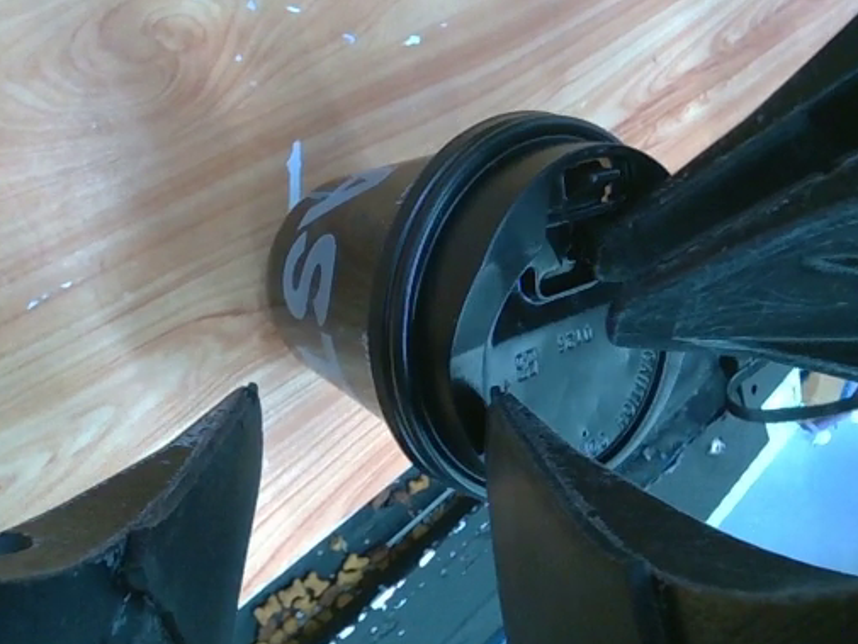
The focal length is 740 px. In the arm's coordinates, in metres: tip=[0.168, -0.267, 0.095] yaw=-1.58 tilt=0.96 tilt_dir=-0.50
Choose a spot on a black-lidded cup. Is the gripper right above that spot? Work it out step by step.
Black-lidded cup: pixel (437, 291)
Where the gripper would land: (207, 355)
Offset right in the image ≈ 0.011 m
Offset up in the image ≈ 0.023 m
Image right, in the arm's axes = (cos(yaw), sin(yaw)) = (cos(-1.58), sin(-1.58)) = (-0.009, -1.000)
Image up, in the arm's axes = (-sin(yaw), cos(yaw)) = (1.000, -0.009)
Move = offset right × image right + offset up × image up = 0.011 × (-0.009, -1.000) + 0.023 × (1.000, -0.009) = (0.023, -0.011) m
Target = tip + move = (0.168, -0.267) + (0.023, -0.011) = (0.191, -0.278) m
Distance to move = √(0.023² + (-0.011)²) = 0.025 m
Lined up (within 0.02 m)? 0.025 ≥ 0.02, so no
